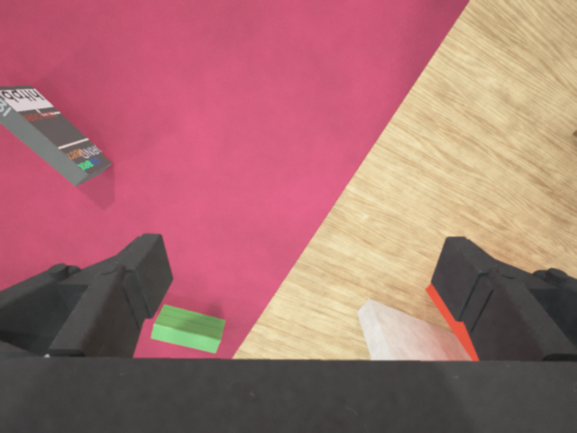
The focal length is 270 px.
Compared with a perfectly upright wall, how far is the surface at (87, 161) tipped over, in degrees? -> approximately 0°
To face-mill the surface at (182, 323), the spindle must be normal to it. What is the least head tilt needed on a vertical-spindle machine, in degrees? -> approximately 90°
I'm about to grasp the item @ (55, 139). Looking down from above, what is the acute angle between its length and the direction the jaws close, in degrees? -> approximately 53°
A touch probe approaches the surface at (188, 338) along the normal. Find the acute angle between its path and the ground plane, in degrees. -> approximately 89°
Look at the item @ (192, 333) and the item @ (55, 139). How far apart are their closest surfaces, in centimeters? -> approximately 15.4 centimeters
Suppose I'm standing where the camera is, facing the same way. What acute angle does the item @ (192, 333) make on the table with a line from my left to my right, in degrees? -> approximately 21°
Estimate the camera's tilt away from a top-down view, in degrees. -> approximately 27°
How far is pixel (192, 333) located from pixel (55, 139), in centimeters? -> approximately 21.2 centimeters
